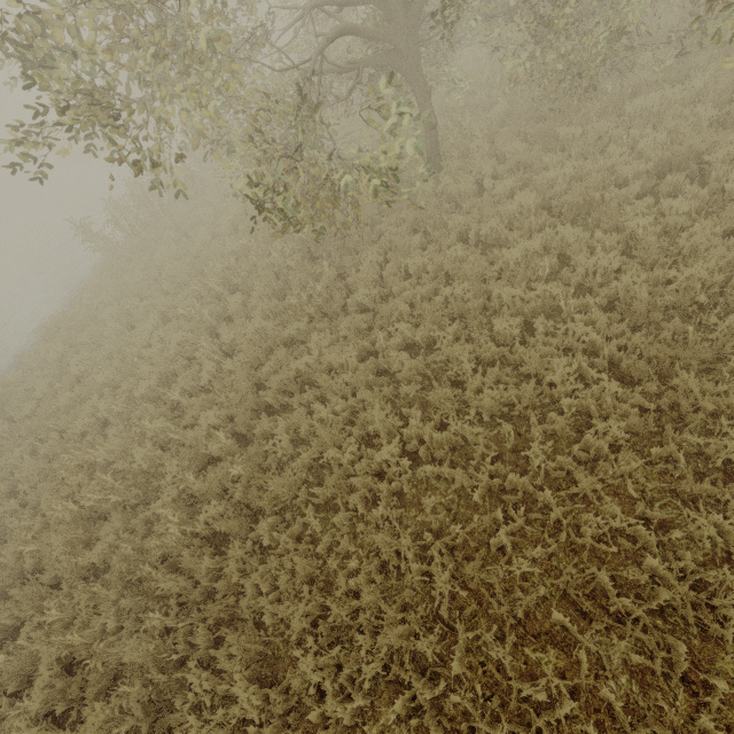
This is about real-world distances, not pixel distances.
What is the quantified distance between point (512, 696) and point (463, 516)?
1833mm

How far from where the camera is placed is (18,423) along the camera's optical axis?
10.1 meters

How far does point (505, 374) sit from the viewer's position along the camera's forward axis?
5.95 meters

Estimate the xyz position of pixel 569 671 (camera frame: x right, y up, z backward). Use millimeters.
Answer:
(2090, -3144, -3789)

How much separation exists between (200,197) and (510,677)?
57.3 ft

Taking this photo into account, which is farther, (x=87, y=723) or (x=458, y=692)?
(x=87, y=723)

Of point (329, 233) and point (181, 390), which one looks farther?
point (329, 233)

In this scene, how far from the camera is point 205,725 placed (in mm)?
4445

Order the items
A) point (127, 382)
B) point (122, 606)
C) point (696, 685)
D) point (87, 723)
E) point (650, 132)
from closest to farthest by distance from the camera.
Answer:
point (696, 685), point (87, 723), point (122, 606), point (650, 132), point (127, 382)

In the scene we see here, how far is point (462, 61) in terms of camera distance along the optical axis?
40.9ft

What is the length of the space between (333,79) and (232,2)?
33.2m

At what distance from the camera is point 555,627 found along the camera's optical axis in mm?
4016

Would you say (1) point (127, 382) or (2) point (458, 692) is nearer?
(2) point (458, 692)

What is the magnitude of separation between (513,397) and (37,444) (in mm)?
11305

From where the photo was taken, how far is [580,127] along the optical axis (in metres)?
8.52

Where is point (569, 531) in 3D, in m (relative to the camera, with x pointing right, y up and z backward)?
(2.42, -1.97, -4.38)

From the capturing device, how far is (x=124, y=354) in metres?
10.3

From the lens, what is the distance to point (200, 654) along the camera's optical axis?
16.4 feet

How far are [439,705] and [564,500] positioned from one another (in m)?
2.72

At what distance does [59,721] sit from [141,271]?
12.2 m

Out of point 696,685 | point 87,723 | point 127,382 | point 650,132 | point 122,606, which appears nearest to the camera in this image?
point 696,685

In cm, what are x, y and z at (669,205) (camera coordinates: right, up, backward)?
(544, 290, -661)

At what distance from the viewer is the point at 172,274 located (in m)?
11.7
